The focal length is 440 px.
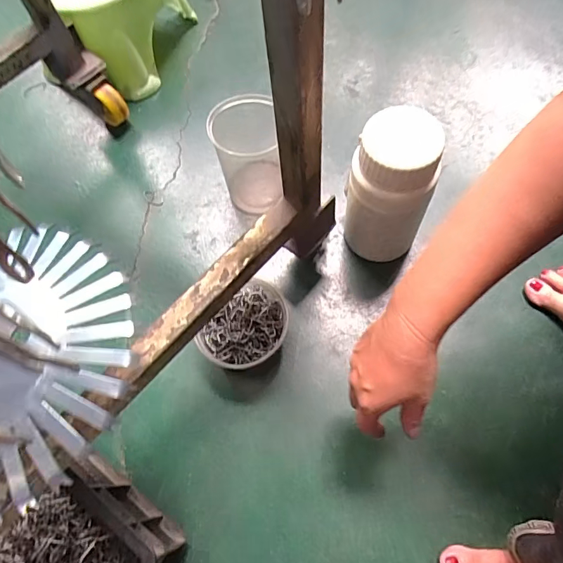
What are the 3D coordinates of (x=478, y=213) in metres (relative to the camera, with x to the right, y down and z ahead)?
(0.136, -0.047, 0.302)

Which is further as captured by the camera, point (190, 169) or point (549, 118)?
point (190, 169)

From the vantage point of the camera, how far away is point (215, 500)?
0.502 meters

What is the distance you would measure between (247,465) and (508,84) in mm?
716

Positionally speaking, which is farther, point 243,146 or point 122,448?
point 243,146

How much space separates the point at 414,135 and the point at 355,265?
217 mm

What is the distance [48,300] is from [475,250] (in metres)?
0.296

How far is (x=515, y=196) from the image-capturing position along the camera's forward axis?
0.287 metres

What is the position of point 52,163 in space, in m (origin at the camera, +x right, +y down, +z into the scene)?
(-0.358, -0.184, 0.683)

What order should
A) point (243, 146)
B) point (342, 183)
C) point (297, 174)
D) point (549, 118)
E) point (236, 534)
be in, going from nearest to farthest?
point (549, 118) → point (297, 174) → point (236, 534) → point (243, 146) → point (342, 183)

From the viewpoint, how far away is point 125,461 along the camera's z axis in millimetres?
527

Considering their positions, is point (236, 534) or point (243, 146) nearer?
point (236, 534)

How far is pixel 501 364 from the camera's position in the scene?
54.7 cm

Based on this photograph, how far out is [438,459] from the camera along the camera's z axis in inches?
19.76

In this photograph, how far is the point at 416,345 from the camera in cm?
32.8

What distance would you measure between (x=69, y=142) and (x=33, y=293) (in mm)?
511

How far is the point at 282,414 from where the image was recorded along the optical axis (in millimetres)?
533

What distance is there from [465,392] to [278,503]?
25.8cm

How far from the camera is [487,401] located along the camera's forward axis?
53.0cm

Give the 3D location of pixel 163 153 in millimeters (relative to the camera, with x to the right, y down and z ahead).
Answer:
(-191, -207, 705)

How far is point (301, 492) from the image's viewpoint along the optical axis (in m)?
0.501

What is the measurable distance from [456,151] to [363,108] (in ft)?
0.552

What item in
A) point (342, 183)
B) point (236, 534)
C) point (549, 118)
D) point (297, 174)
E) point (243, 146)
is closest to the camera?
point (549, 118)
